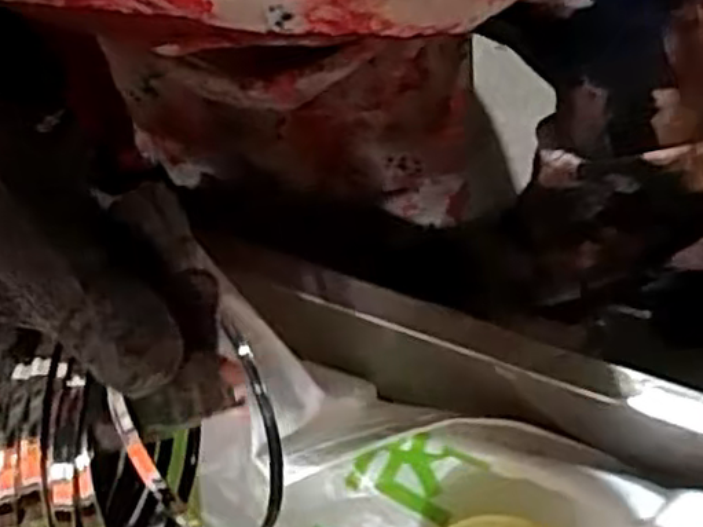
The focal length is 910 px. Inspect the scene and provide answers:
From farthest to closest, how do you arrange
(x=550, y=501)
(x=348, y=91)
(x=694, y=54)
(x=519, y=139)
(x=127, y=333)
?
(x=519, y=139) > (x=550, y=501) > (x=348, y=91) > (x=694, y=54) > (x=127, y=333)

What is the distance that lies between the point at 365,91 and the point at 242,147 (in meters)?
0.114

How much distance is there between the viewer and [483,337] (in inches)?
19.10

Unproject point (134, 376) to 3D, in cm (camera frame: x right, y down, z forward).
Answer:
(-5.5, 2.9, 23.3)

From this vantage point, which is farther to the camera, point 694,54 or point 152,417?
point 694,54

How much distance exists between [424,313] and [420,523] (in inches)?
7.58

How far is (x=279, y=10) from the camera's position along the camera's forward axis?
312mm

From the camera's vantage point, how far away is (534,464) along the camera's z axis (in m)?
0.518

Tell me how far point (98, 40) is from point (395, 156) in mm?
184

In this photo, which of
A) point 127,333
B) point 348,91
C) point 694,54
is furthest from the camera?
point 348,91

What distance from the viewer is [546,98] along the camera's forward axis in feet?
2.556

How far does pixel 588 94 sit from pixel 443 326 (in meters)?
0.141

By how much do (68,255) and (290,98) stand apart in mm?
232

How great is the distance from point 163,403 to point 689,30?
252mm

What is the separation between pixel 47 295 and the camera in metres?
0.245

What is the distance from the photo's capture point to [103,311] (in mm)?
243

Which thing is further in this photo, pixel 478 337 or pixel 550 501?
pixel 550 501

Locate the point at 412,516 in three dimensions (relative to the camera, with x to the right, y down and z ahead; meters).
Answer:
(0.041, 0.173, 0.614)

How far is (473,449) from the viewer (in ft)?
1.711

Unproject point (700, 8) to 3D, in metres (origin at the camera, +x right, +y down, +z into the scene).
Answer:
(0.136, -0.099, 0.353)

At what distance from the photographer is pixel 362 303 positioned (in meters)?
0.498

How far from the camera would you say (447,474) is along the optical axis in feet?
2.046
